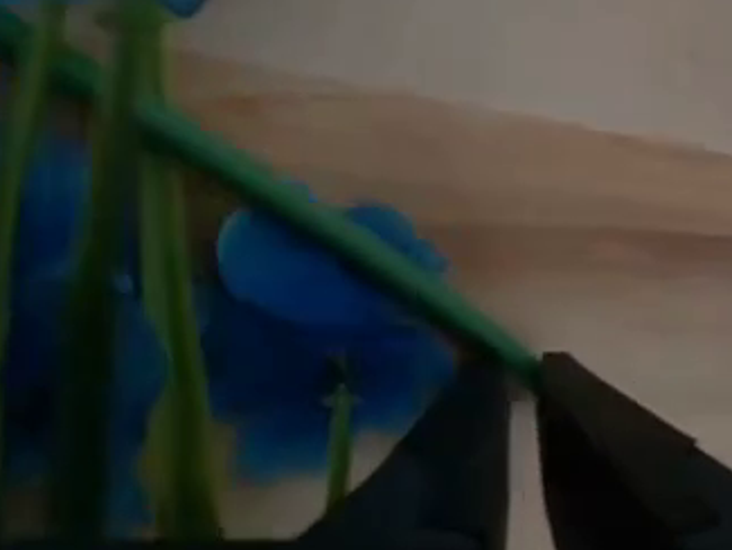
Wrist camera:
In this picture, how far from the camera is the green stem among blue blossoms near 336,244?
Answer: Approx. 86 millimetres.
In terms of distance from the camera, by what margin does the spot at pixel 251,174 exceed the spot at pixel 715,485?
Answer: Approx. 20 millimetres.
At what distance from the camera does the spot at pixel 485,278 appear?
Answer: Approx. 93 millimetres.
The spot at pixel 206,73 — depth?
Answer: Approx. 81 millimetres.
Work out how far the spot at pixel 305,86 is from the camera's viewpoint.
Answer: Approx. 84 millimetres.
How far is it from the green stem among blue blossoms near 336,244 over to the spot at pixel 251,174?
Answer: Approx. 12 millimetres.
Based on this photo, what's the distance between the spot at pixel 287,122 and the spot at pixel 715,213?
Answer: Approx. 62 millimetres.
